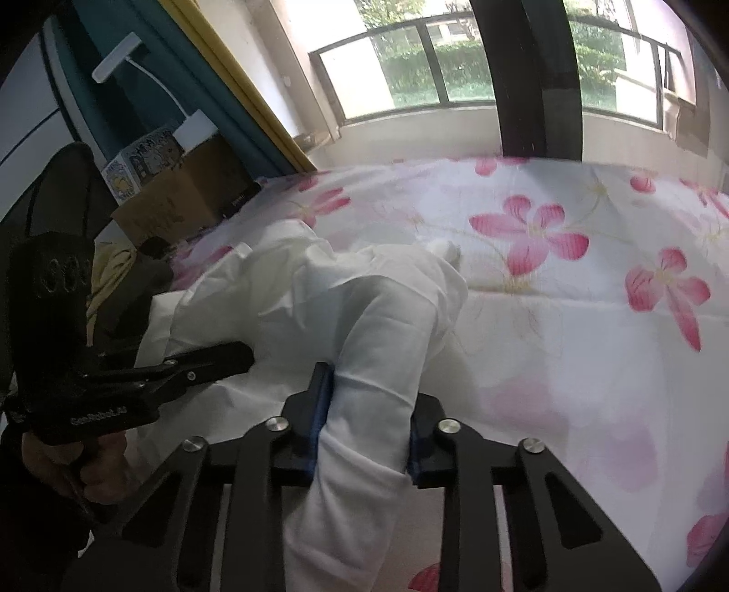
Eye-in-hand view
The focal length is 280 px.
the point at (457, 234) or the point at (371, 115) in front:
The point at (457, 234).
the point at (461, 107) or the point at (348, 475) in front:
The point at (348, 475).
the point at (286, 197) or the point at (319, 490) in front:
The point at (319, 490).
